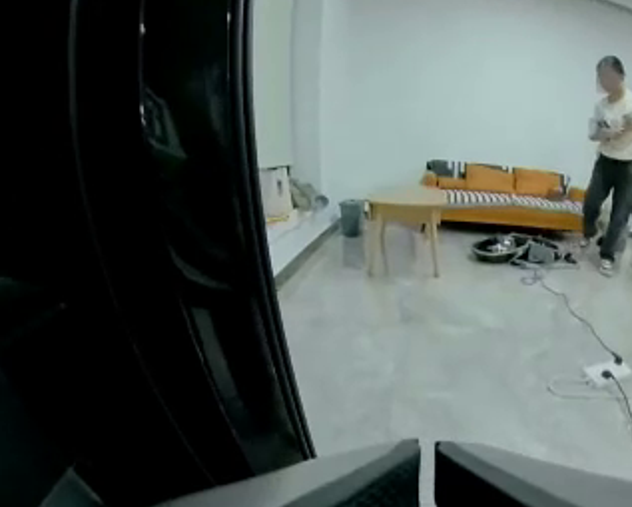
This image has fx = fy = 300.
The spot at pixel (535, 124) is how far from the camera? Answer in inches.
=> Its depth is about 102.4 in.
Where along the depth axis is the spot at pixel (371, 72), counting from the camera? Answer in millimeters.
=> Estimated at 2985 mm.
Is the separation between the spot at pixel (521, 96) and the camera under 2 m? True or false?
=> false
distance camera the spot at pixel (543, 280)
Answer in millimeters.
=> About 1610 mm from the camera.
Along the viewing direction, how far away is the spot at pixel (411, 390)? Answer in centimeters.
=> About 93.6 cm from the camera.
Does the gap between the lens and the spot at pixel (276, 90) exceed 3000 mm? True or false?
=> false
